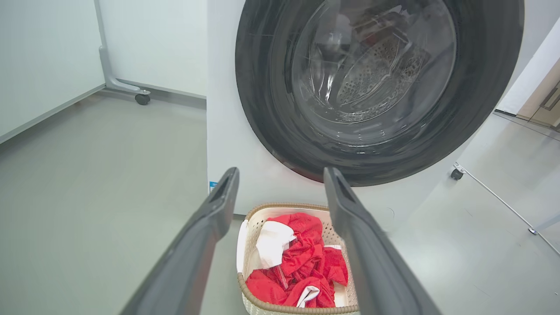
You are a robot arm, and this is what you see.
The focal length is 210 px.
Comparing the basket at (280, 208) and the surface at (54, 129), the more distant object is the surface at (54, 129).
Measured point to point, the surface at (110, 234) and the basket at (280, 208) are 46.7 centimetres apart.
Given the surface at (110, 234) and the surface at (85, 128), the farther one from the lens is the surface at (85, 128).
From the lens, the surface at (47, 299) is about 41.5 centimetres away.
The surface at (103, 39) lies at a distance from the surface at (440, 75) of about 147.0 centimetres.
